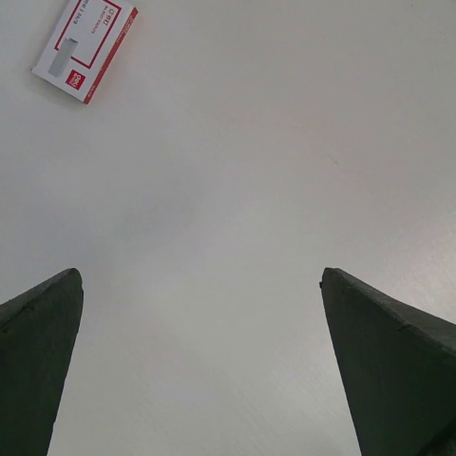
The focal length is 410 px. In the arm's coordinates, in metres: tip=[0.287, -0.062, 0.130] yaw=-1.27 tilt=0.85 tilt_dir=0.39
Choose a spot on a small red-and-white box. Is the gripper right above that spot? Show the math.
Small red-and-white box: at (96, 21)
Where the gripper would land: (223, 251)
Gap right in the image ~ -0.079 m
Gap up in the image ~ 0.148 m
Image right, in the arm's axes = (cos(yaw), sin(yaw)) = (cos(-1.27), sin(-1.27)) = (0.296, -0.955)
Image up, in the arm's axes = (-sin(yaw), cos(yaw)) = (0.955, 0.296)
Move = gap right * image right + gap up * image up = -0.079 * (0.296, -0.955) + 0.148 * (0.955, 0.296) = (0.118, 0.119) m
Target = tip + move = (0.287, -0.062) + (0.118, 0.119) = (0.405, 0.057) m
Length of the move = sqrt(0.118**2 + 0.119**2) = 0.168 m
Lined up (within 0.02 m)? 0.168 >= 0.02, so no
